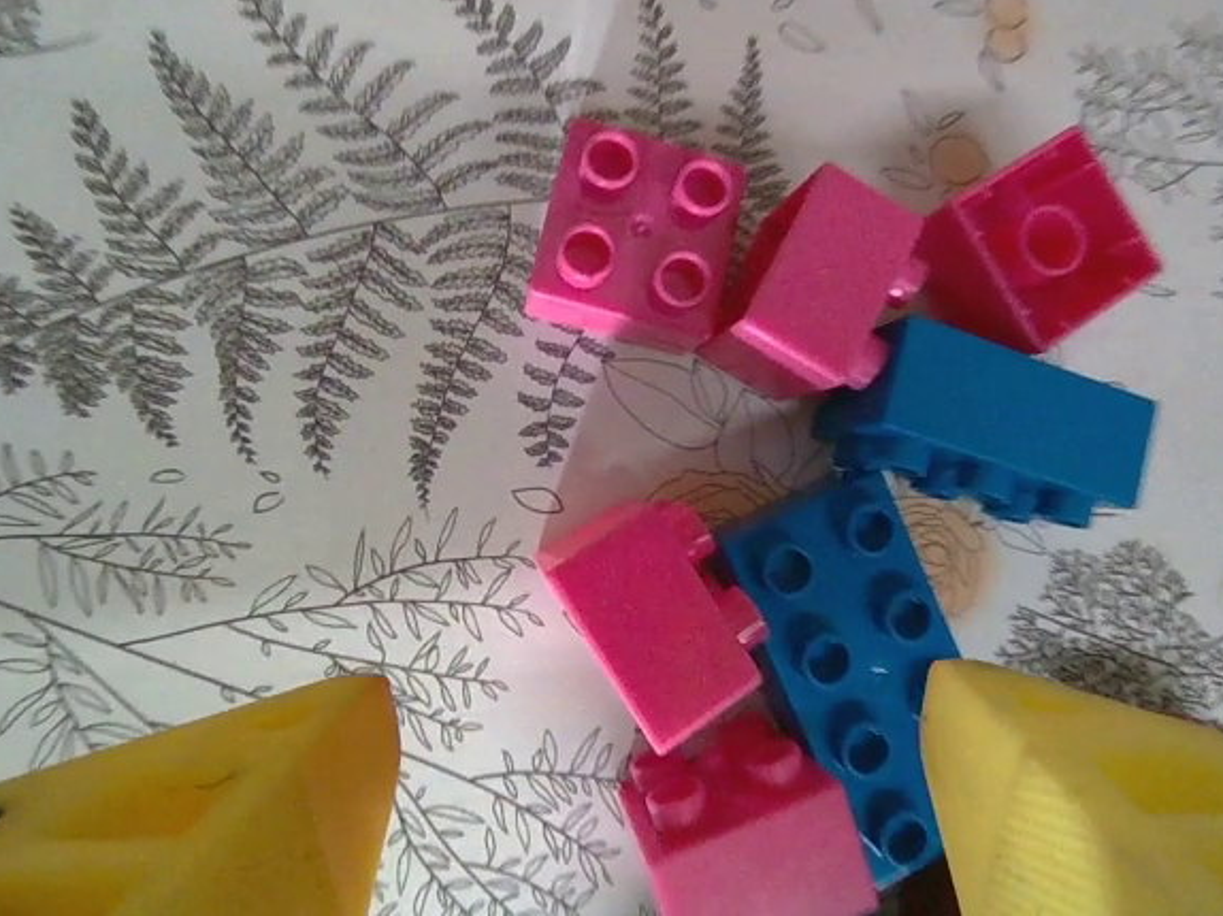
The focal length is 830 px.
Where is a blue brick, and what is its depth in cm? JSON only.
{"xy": [851, 672], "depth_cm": 13.5}
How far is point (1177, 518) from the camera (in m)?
0.174
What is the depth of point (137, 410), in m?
0.140
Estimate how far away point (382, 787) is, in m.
0.089
